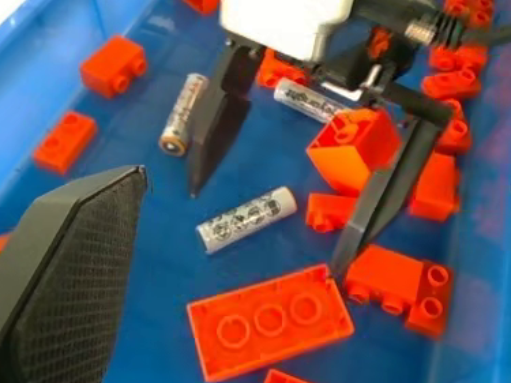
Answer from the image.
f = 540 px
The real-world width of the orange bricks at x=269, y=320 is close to thirty millimetres.
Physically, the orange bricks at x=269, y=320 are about sixty millimetres in length.
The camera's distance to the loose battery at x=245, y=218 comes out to two hundred thirty-nine millimetres.
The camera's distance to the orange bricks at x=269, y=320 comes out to two hundred eight millimetres.
